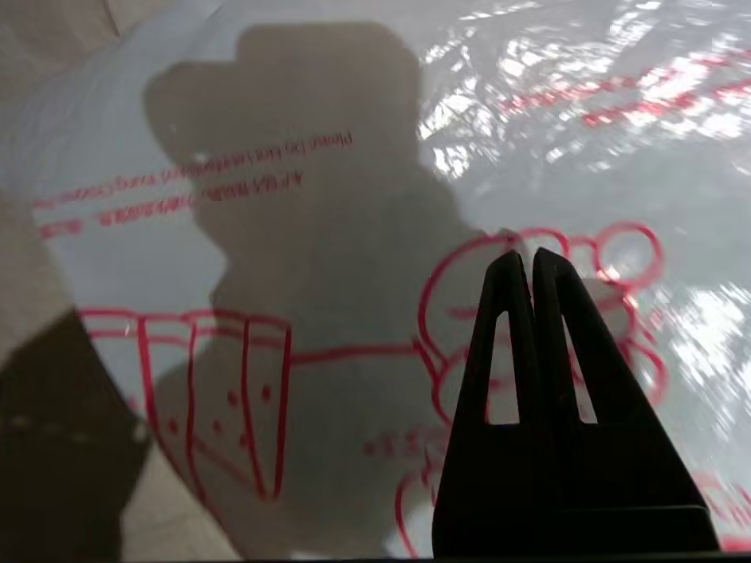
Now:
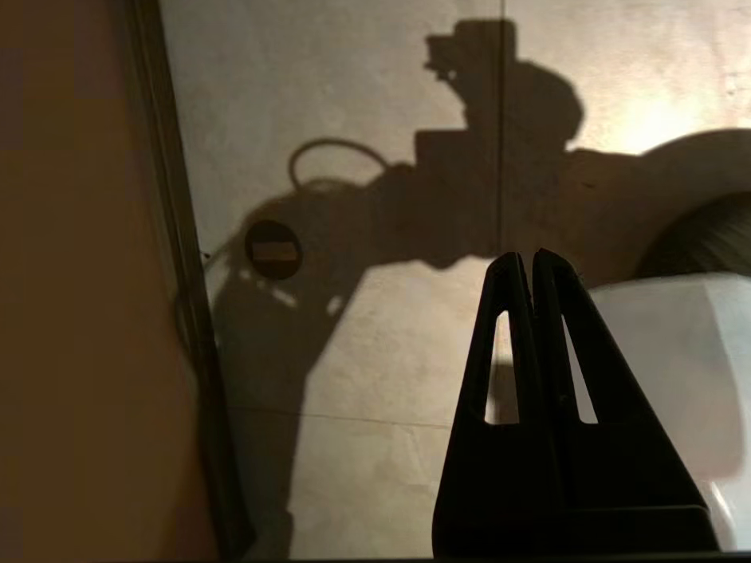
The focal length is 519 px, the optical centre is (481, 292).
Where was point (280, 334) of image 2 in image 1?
[13, 476]
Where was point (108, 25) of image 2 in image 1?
out of view
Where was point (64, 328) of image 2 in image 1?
out of view
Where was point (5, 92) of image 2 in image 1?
out of view
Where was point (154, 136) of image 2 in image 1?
out of view
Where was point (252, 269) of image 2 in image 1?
out of view
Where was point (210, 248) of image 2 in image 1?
out of view
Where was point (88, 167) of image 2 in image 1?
out of view
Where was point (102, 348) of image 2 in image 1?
out of view
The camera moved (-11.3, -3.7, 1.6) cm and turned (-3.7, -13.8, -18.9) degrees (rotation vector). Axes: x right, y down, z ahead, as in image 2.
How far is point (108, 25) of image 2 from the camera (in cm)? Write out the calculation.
Match in image 1: out of view, so can't triangulate
Estimated depth ≈ 41.6 cm
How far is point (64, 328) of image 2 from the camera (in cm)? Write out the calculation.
Match in image 1: out of view, so can't triangulate
Estimated depth ≈ 40.1 cm
